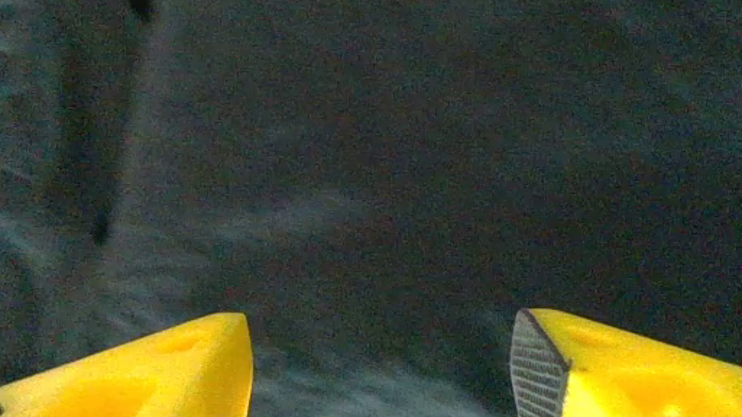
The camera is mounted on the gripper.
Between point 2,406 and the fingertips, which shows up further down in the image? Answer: point 2,406
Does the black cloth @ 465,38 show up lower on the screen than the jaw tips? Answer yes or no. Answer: no
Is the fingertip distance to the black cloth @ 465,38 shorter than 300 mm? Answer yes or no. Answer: yes
